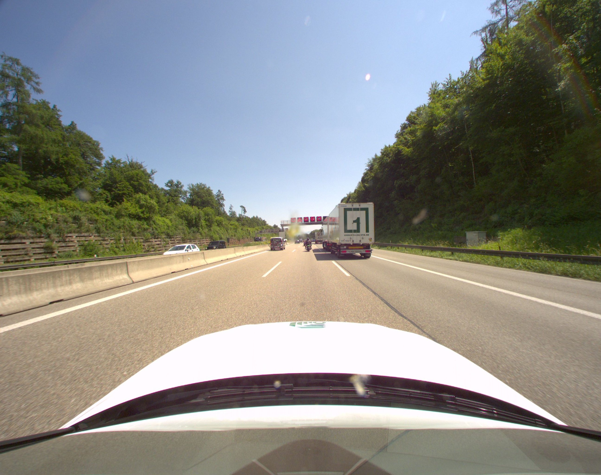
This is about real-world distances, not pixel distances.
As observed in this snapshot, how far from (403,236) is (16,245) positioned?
143ft

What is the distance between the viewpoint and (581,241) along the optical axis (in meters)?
10.5

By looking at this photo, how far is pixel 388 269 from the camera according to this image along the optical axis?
10.4 metres

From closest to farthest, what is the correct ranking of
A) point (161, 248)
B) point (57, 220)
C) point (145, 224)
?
1. point (57, 220)
2. point (145, 224)
3. point (161, 248)

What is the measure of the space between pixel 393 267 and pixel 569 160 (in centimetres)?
1350

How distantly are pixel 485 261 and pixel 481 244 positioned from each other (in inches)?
219

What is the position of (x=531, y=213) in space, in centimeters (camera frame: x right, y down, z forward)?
(1582, -157, 1569)

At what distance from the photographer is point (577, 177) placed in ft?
46.8

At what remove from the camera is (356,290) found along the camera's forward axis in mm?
6457

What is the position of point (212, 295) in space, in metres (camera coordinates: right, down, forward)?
(-2.51, 1.59, 6.11)

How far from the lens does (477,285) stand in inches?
267

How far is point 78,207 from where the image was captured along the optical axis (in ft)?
99.8

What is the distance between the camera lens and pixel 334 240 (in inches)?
744

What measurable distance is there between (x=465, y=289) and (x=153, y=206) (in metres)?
51.8

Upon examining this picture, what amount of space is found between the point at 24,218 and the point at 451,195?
170 ft

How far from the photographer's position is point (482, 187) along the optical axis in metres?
23.9

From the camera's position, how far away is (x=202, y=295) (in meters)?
6.16

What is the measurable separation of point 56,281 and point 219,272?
206 inches

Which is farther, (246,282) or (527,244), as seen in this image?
(527,244)

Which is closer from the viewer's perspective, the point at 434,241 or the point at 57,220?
the point at 434,241

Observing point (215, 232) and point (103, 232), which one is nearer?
point (103, 232)

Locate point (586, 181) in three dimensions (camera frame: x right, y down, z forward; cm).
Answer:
(1850, -355, 1474)

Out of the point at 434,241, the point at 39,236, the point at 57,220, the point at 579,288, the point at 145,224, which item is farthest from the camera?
the point at 145,224
